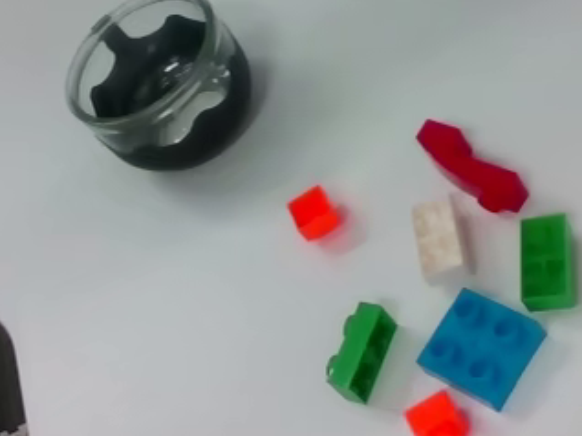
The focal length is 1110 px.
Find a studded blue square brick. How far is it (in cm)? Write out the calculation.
Location: (484, 343)
Endpoints: (441, 323), (523, 372)
Size in the image = √((523 − 441)² + (372 − 323)²) = 96 px
Actual size ≈ 3.0 cm
Distance from the camera = focal length × actual size / size in the image = 1110 × 3.0 / 96 = 34.7 cm
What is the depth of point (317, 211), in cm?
41.9
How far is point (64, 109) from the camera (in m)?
0.55
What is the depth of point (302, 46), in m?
0.50
